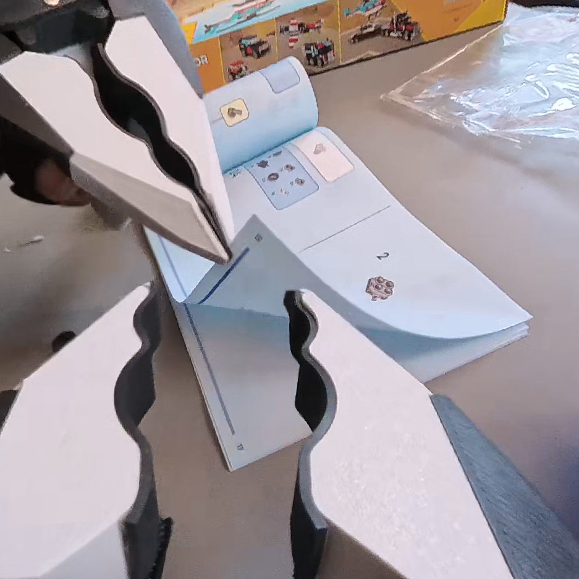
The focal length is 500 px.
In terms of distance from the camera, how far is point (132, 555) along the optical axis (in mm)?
66

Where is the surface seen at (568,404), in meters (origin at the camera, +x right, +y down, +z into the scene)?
(0.092, 0.041, 0.181)

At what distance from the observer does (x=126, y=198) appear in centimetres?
17.4

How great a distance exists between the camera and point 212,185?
7.40 inches

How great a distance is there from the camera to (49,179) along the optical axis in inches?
7.47

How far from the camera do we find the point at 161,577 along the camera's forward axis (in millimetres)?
163

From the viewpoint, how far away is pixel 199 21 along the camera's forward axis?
0.396 metres

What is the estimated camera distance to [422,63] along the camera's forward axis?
1.194 ft

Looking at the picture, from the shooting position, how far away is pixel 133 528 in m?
0.065

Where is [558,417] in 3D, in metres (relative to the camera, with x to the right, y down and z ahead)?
(0.088, 0.045, 0.179)

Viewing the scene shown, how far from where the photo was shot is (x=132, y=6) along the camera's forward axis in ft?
0.665
